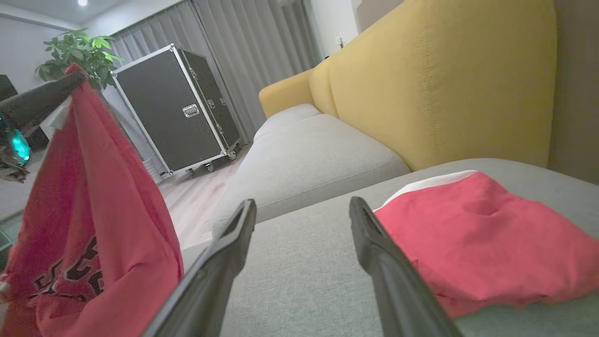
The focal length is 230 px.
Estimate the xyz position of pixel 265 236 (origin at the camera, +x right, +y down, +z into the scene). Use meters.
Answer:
(-0.056, 0.078, 0.373)

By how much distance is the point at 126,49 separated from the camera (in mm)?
3083

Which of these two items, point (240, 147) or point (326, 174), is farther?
point (240, 147)

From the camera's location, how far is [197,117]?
2.401 metres

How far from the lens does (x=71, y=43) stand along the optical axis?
2.366 metres

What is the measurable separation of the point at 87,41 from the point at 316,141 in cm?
330.2

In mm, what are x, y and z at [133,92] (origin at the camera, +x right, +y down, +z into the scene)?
(-1672, -952, 2271)

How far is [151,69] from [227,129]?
95.5 cm

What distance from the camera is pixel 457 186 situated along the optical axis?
0.265 metres

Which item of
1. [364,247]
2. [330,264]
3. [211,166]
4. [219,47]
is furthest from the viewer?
[219,47]

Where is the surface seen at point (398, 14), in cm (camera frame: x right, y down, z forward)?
(22.4, -39.6, 51.7)

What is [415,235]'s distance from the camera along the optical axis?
218 millimetres

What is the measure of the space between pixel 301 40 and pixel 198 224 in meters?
2.878

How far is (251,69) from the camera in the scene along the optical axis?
323.1cm

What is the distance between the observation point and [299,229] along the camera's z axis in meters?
0.355

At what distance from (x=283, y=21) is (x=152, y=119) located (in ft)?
6.881

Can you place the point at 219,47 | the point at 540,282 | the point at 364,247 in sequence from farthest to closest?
1. the point at 219,47
2. the point at 540,282
3. the point at 364,247

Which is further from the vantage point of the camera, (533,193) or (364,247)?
(533,193)

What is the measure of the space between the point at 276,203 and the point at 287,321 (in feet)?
1.284

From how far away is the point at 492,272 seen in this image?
0.548 ft

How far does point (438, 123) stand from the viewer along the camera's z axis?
1.614 feet

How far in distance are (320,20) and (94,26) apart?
3053 mm

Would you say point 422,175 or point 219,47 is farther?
point 219,47
